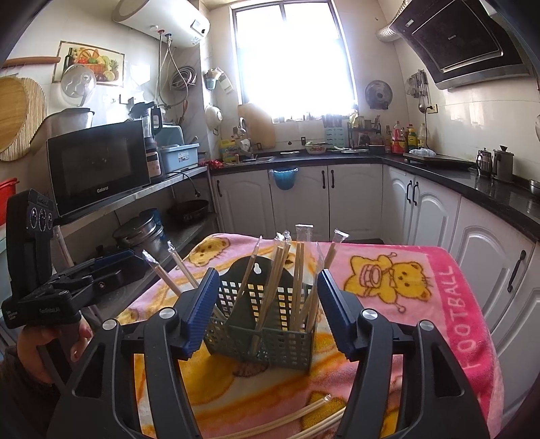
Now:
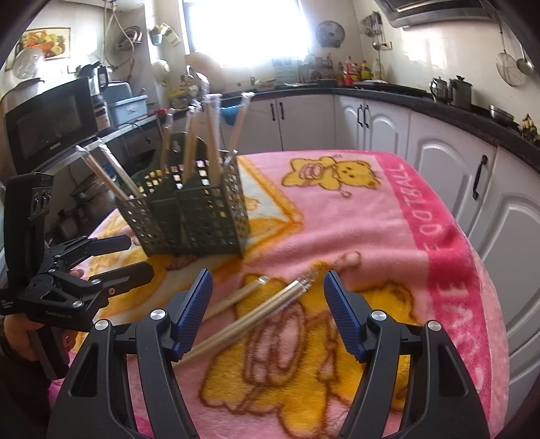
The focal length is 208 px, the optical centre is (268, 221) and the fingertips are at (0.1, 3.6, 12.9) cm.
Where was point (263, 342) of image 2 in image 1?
out of view
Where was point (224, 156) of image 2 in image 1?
[307, 290]
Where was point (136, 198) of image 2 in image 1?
[215, 319]
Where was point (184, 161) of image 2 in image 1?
[267, 290]
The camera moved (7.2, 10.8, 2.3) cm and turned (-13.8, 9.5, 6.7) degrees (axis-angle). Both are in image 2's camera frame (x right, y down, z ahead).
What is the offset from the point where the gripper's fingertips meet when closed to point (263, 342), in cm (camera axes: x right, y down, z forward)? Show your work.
In image 1: out of view, so can't triangulate
Estimated depth ≈ 17.4 cm
Right of the camera ≈ -0.4 cm
Down from the camera ≈ 11.5 cm
From the fingertips = (right, down, depth) − fingertips = (-0.4, 11.5, 17.4) − (0.1, 3.6, 12.9) = (-0.5, 7.9, 4.5) cm
Between the fingers? no
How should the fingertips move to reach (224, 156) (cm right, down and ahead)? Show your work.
In image 1: (307, 290)
Lens distortion: too large to triangulate
Estimated depth ≈ 26.4 cm
Right of the camera ≈ -5.9 cm
Down from the camera ≈ -8.7 cm
From the fingertips = (right, down, depth) − fingertips = (-5.9, -8.7, 26.4) − (0.1, 3.6, 12.9) = (-6.0, -12.3, 13.5) cm
Between the fingers? no
